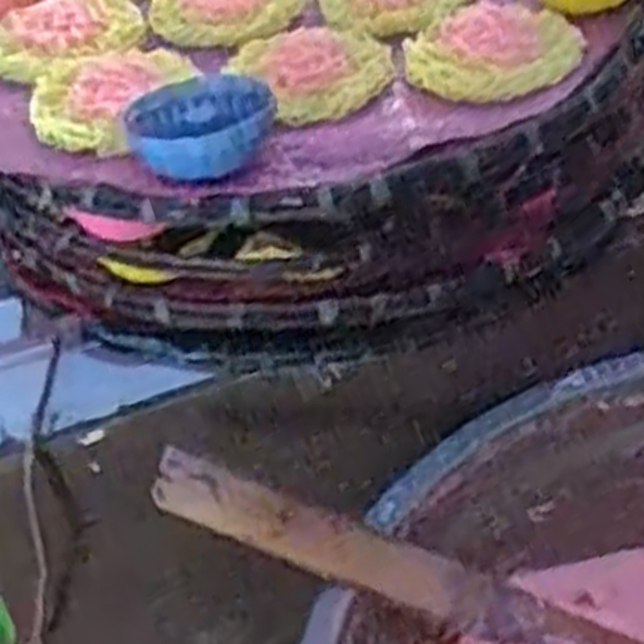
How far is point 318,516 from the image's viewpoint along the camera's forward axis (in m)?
0.526

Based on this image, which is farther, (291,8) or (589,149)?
(291,8)

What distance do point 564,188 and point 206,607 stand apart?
29.3 centimetres

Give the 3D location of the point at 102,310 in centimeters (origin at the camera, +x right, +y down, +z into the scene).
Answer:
(-9.9, -0.5, 54.0)

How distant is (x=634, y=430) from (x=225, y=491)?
223 mm

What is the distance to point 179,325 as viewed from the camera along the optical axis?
531 mm

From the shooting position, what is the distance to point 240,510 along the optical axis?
1.689ft

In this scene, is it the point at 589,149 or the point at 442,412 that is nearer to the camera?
the point at 589,149

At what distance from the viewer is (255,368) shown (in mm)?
526

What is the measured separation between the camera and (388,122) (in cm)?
49.2

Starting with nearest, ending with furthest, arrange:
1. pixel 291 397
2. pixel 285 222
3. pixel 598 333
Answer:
pixel 285 222 → pixel 291 397 → pixel 598 333

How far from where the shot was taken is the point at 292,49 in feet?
1.795

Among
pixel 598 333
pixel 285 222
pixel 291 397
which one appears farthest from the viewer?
pixel 598 333

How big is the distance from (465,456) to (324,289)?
0.132 m

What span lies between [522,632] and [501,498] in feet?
0.286

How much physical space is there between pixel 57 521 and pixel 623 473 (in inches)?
11.38

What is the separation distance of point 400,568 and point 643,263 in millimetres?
192

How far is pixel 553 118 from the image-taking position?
1.574ft

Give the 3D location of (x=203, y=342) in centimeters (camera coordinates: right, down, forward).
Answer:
(-5.2, 0.9, 53.2)

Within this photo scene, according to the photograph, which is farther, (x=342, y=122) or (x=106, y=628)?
(x=106, y=628)

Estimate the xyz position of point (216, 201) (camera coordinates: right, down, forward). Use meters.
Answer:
(-0.041, -0.047, 0.468)

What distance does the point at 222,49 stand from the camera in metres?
0.563

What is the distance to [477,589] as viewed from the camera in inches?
21.08
